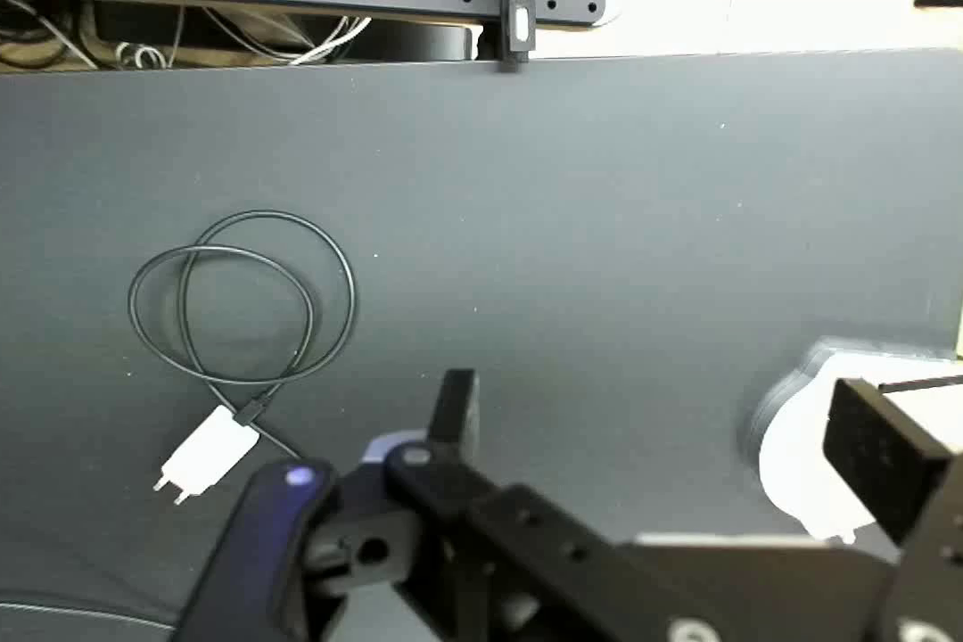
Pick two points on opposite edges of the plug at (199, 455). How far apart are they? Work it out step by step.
Physical size ≈ 3.9 cm
Edges: (184, 441), (222, 477)
Apparent size = √((222 − 184)² + (477 − 441)²) = 52 px
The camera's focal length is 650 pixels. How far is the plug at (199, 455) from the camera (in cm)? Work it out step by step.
Distance from the camera = focal length × physical size / apparent size = 650 × 3.9 / 52 = 48.8 cm
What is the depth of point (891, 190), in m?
0.578
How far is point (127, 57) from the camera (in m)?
1.097
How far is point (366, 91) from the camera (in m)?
0.474
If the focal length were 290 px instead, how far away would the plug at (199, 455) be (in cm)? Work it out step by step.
Distance from the camera = focal length × physical size / apparent size = 290 × 3.9 / 52 = 21.8 cm
